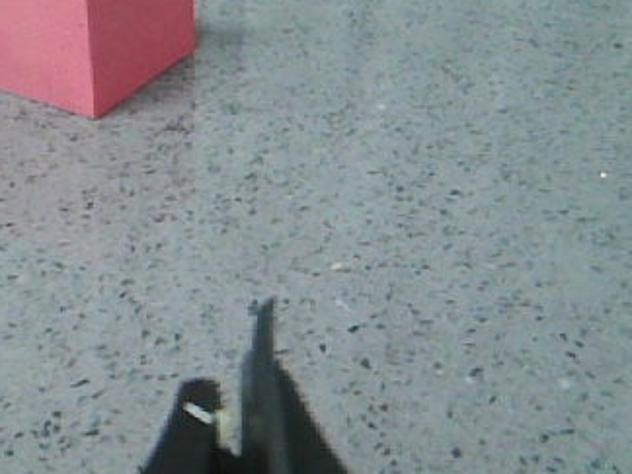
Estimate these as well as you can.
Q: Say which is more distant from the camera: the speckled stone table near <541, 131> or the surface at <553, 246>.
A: The speckled stone table near <541, 131>.
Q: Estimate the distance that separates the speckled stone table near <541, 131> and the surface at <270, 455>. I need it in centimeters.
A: 22.9 centimeters.
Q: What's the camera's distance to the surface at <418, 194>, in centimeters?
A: 27.0 centimeters.
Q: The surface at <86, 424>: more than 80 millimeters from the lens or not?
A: Yes.
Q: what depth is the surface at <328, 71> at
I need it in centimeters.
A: 33.0 centimeters.
